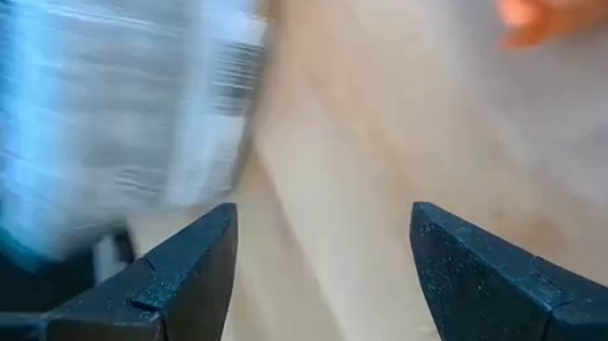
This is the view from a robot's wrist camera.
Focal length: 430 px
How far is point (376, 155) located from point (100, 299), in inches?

4.7 inches

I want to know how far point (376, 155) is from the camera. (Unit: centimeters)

16.3 centimeters

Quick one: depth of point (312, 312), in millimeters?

189 millimeters

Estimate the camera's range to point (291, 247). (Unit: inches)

7.7 inches

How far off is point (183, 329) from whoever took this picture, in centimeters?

6.6 centimeters

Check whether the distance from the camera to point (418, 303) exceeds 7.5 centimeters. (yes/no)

Yes

